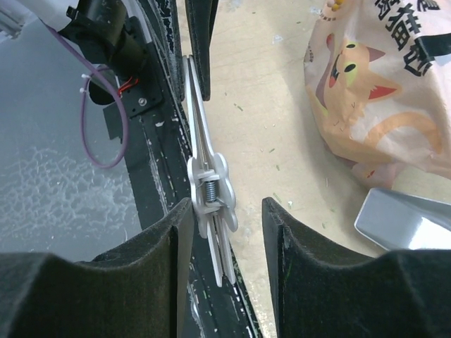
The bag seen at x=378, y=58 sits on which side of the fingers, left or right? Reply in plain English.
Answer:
Relative to the gripper, the bag seen at x=378, y=58 is on the right.
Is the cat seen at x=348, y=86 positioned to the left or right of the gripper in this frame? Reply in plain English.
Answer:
Horizontally, the cat seen at x=348, y=86 is offset from the gripper to the right.
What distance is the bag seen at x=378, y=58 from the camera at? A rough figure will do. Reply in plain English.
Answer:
From the look of it, the bag seen at x=378, y=58 is 9 in from the camera.
